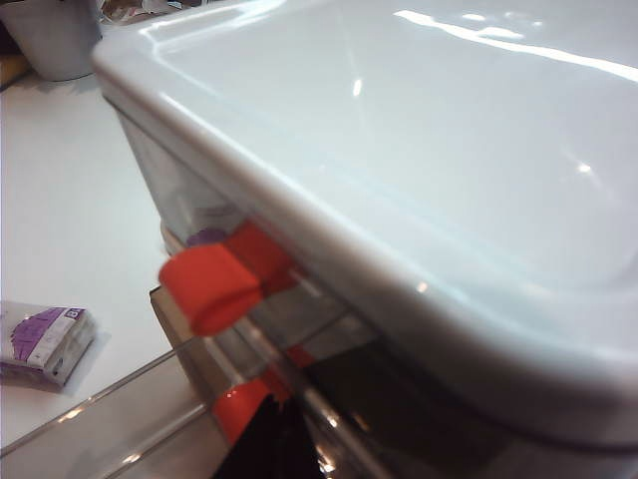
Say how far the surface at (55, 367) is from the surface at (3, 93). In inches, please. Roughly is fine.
27

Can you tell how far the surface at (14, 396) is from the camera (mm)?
326

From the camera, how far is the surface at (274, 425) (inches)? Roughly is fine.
4

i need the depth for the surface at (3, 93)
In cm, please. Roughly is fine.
78

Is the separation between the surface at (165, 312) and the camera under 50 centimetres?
yes

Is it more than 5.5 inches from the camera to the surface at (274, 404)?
no

